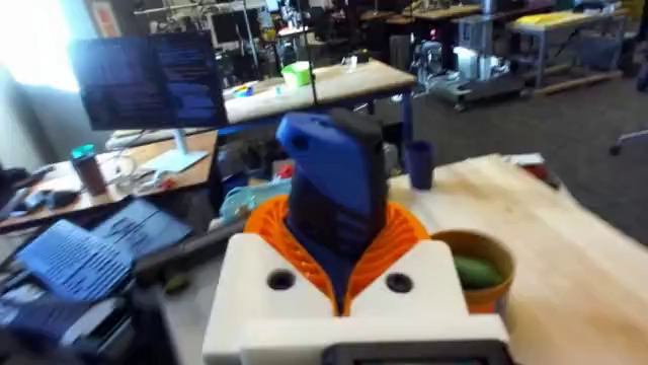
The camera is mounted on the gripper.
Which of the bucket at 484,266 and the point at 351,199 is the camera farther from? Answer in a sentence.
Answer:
Of the pair the bucket at 484,266 and the point at 351,199, the one farther out is the bucket at 484,266.
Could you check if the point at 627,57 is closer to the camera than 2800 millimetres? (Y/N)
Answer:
N
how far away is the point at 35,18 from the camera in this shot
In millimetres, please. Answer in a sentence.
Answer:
The camera is separated from the point at 35,18 by 2444 millimetres.
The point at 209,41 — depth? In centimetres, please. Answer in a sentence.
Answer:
In camera coordinates, the point at 209,41 has a depth of 130.4 centimetres.
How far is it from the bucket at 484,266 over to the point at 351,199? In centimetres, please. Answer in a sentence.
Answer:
The estimated distance from the point at 351,199 to the bucket at 484,266 is 45.4 centimetres.
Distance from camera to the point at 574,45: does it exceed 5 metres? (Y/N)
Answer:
N
